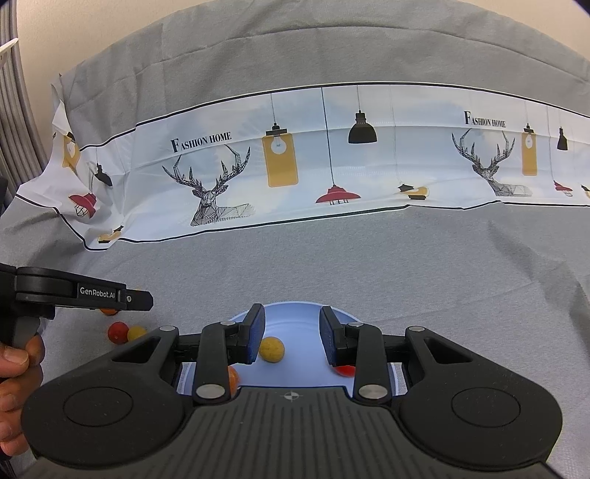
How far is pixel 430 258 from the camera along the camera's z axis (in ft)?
1.15

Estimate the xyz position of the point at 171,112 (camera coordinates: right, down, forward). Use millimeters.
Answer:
(-247, -275, 477)

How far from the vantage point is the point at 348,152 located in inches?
20.58

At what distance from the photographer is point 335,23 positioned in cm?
40.0

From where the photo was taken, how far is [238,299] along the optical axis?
34.8cm

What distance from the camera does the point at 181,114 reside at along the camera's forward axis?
0.48m

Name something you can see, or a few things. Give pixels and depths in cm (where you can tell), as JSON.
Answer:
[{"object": "yellow fruit", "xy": [136, 332]}, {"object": "red fruit", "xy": [345, 369]}, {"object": "orange fruit", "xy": [233, 376]}, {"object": "plate", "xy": [291, 313], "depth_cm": 29.7}]

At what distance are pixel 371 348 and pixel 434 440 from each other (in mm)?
43

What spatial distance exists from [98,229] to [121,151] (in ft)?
0.59

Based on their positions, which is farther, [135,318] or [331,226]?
[331,226]

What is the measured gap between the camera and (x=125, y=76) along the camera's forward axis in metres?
0.44

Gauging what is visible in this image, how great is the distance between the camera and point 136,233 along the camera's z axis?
0.48 metres

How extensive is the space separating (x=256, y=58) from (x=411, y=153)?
366 millimetres

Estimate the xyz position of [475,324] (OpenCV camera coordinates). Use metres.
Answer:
(0.214, 0.090, 0.261)

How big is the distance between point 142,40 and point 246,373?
2.161 ft

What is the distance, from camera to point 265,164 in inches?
21.32

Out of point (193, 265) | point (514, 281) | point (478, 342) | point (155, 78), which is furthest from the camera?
point (155, 78)

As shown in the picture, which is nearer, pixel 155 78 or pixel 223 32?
pixel 223 32
